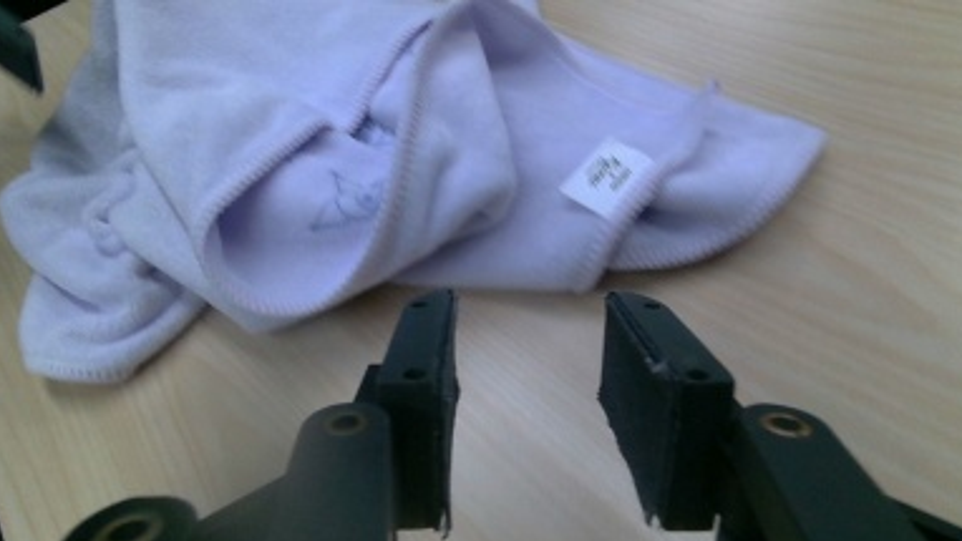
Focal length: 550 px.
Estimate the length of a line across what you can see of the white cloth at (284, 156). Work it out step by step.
Real span ~ 31.1 cm
Opposite edges: (1, 210), (669, 83)
Apparent span = sqrt((669 - 1)**2 + (210 - 83)**2) = 680 px
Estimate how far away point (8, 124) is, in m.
0.354
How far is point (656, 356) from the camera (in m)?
0.081
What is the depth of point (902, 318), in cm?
16.4
